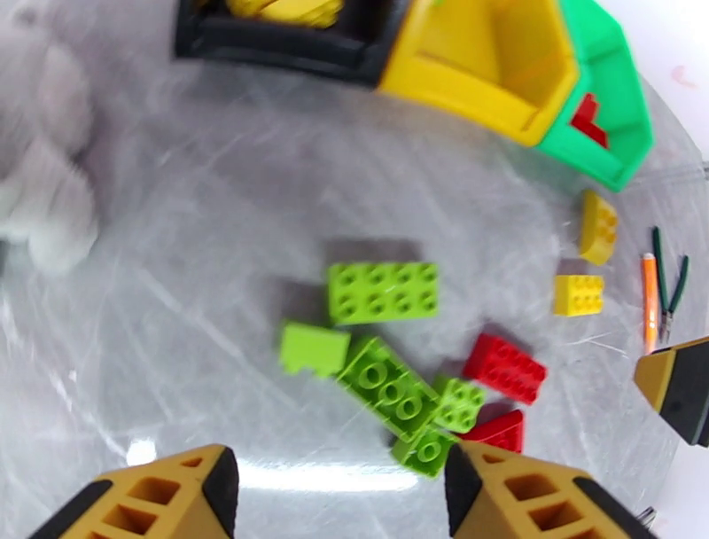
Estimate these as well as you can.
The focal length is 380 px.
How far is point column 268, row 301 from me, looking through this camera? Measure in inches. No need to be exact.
8 in

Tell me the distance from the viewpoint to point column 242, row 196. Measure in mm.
200 mm

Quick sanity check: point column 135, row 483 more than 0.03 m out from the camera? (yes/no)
Yes

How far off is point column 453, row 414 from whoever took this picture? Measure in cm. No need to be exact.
21 cm

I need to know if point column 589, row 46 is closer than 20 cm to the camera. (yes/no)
No

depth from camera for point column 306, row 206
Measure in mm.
210 mm

